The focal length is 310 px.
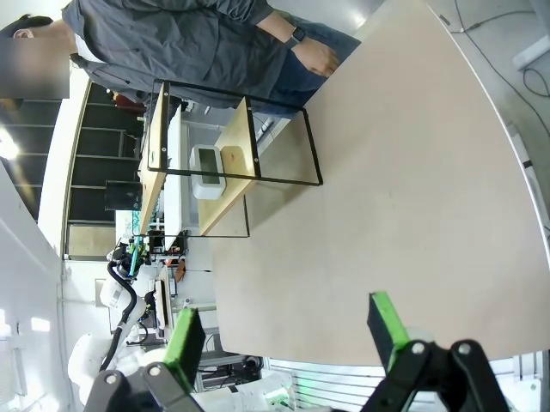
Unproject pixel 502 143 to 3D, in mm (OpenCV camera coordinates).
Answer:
(287, -89, 305)

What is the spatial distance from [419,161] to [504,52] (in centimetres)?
102.4

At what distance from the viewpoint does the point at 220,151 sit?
0.710 m

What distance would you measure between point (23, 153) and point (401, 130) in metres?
5.031

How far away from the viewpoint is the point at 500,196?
0.313 m

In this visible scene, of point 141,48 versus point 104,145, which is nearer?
point 141,48

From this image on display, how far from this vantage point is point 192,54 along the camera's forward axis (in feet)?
2.113

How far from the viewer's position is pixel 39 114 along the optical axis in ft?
12.195

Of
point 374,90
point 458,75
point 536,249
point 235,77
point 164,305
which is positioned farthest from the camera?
point 164,305

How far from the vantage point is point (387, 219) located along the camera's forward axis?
1.713ft

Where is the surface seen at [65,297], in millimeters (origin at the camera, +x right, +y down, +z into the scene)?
(-2952, 1182, 3758)

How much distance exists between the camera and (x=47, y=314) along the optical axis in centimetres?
322.8

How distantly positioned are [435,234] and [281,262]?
51.5 centimetres

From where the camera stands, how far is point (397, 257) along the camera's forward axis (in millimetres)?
498

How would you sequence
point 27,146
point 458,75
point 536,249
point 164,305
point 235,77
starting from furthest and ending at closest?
point 27,146 → point 164,305 → point 235,77 → point 458,75 → point 536,249

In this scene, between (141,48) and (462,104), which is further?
(141,48)

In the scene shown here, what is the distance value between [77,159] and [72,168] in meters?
0.166

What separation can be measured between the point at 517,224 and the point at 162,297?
8.244ft

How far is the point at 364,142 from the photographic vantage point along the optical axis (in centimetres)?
57.8

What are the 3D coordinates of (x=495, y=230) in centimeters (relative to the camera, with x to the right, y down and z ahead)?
(28.0, 1.8, 31.9)

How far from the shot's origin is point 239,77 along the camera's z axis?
72.6 cm

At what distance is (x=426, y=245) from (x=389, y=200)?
0.114 m

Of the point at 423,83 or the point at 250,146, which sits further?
the point at 250,146
